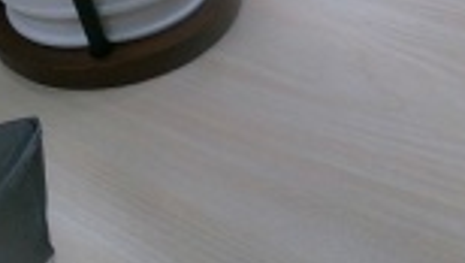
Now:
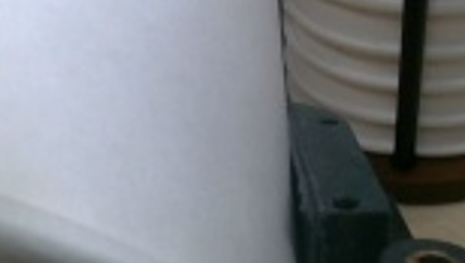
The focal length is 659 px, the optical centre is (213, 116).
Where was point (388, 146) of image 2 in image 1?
[81, 39]
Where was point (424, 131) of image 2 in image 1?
[107, 19]
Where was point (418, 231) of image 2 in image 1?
[119, 105]
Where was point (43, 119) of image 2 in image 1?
out of view
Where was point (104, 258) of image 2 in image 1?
out of view
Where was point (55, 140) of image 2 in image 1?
out of view
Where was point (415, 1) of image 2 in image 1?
out of view
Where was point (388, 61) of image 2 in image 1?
out of view
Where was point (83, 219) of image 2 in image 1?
out of view
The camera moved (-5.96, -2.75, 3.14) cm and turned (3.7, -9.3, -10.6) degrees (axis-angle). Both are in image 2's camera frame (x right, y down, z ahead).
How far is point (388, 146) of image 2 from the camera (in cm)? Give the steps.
Match in image 1: (81, 39)
Lens distortion: small
With the camera's turn undone = (81, 39) rotated by (-3.7, 9.3, 10.6) degrees = (202, 70)
Parallax in x = 202 - 388 = -186 px
Pixels from centre = 202 - 213 = -11 px
Depth = (focal length · move right - pixels from centre · move ahead) / parallax = (659 · (-5.96) - (-11) · 3.14) / (-186) = (-3927.64 - (-34.54)) / (-186) = -3893.1 / (-186) = 20.9 cm
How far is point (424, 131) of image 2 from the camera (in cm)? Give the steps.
Match in image 1: (107, 19)
Lens distortion: small
With the camera's turn undone = (107, 19) rotated by (-3.7, 9.3, 10.6) degrees = (230, 55)
Parallax in x = 230 - 424 = -194 px
Pixels from centre = 230 - 213 = 17 px
Depth = (focal length · move right - pixels from centre · move ahead) / parallax = (659 · (-5.96) - 17 · 3.14) / (-194) = (-3927.64 - 53.38) / (-194) = -3981.02 / (-194) = 20.5 cm
